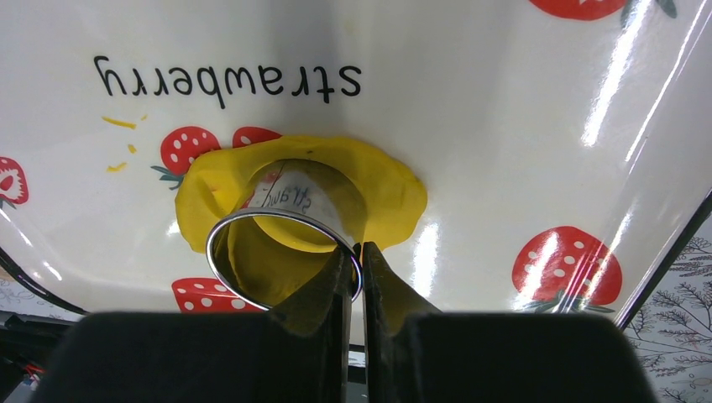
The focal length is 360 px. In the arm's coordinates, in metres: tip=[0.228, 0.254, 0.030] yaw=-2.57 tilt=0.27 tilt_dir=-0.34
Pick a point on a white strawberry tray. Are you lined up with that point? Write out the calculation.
White strawberry tray: pixel (535, 100)
Where the gripper would land: (357, 250)
Gap right in the image: about 0.059 m
Gap up in the image: about 0.057 m
Image right, in the arm's axes = (cos(yaw), sin(yaw)) = (cos(-2.57), sin(-2.57)) = (-0.841, -0.541)
Image up, in the arm's axes = (-sin(yaw), cos(yaw)) = (0.541, -0.841)
Move = gap right * image right + gap up * image up = 0.059 * (-0.841, -0.541) + 0.057 * (0.541, -0.841) = (-0.019, -0.080) m
New position = tip + move = (0.228, 0.254) + (-0.019, -0.080) = (0.209, 0.174) m
Distance to move = sqrt((-0.019)^2 + (-0.080)^2) = 0.082 m
Lined up (within 0.02 m)? 0.082 >= 0.02, so no
